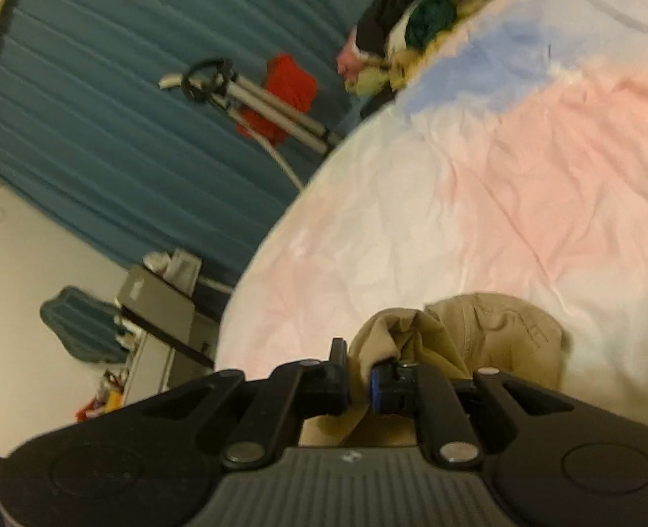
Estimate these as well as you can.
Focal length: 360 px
pixel (134, 227) distance from lens = 1.9 m.
true distance pixel (134, 227) to pixel (92, 97) = 0.8 m.
range delta pixel (126, 159) minus pixel (358, 75) = 0.4 m.
pixel (92, 97) distance from viewpoint = 1.4 m.
